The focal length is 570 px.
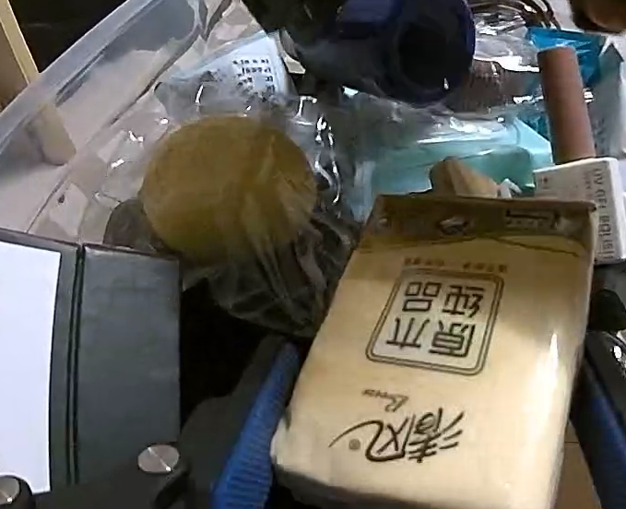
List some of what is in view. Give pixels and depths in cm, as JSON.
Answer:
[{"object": "black-and-white box", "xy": [64, 365], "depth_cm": 10.8}, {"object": "beige tissue pack", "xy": [460, 337], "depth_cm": 10.2}, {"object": "bag", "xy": [230, 190], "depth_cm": 17.5}]

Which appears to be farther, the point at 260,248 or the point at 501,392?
the point at 260,248

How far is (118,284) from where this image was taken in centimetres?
12.0

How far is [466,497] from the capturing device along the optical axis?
86mm

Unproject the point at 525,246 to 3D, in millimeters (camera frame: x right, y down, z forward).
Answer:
(42, -1, 108)

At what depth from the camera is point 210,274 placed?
0.171 m

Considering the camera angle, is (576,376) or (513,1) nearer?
(576,376)

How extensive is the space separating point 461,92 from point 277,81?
0.081 meters

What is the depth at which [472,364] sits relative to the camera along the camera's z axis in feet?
0.322

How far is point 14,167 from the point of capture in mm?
192

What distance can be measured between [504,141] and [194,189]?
0.128m

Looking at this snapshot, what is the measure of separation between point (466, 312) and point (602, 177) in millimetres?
113

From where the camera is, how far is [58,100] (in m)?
0.205

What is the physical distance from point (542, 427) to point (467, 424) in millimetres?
13

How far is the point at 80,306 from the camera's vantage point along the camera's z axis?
0.374 ft

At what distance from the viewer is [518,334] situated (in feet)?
0.322

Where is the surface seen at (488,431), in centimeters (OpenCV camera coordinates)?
(2.9, 3.1, 9.1)

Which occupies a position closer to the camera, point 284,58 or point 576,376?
point 576,376
